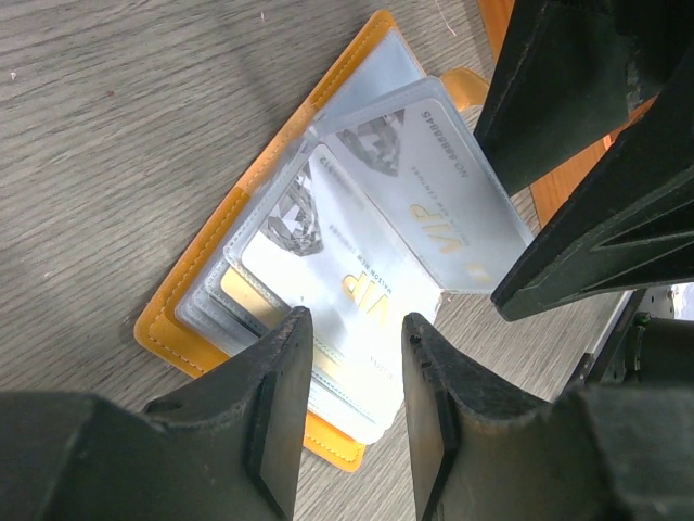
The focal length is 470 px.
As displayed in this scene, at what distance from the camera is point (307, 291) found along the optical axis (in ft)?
0.502

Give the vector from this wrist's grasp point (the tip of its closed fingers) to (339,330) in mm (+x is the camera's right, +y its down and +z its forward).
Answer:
(-5, 5, 13)

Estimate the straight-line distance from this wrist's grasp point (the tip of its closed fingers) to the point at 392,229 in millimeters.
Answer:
44

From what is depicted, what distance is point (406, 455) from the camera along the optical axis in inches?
8.35

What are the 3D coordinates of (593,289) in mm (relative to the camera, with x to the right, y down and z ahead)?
(71, 8, 131)

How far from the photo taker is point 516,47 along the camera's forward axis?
0.409ft

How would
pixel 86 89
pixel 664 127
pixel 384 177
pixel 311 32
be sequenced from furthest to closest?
pixel 311 32 > pixel 384 177 > pixel 86 89 > pixel 664 127

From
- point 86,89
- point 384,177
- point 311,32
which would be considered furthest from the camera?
point 311,32

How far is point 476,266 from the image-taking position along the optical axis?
16.9 centimetres

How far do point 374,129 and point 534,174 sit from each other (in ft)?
0.187

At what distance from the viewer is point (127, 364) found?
0.136 m

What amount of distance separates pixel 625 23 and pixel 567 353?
249mm

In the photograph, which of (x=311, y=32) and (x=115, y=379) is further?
(x=311, y=32)

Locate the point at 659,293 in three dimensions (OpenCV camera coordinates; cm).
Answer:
(28.2, 3.0, 41.0)

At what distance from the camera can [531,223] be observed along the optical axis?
28.3 centimetres

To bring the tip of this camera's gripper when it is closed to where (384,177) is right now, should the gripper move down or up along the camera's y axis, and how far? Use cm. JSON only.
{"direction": "up", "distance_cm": 4.6}

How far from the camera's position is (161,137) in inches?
5.57

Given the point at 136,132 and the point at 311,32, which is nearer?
the point at 136,132

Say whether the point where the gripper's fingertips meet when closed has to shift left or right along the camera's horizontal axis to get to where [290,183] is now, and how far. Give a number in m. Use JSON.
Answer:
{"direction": "left", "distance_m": 0.020}

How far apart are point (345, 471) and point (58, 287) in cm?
12.7

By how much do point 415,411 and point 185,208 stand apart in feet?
0.304

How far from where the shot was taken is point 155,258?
0.141 metres

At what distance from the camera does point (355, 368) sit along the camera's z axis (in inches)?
6.58

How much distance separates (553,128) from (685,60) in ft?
0.202

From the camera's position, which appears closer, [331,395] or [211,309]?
[211,309]

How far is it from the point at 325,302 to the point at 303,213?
3.1cm

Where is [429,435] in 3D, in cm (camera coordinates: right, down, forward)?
(1.5, 3.1, 8.1)
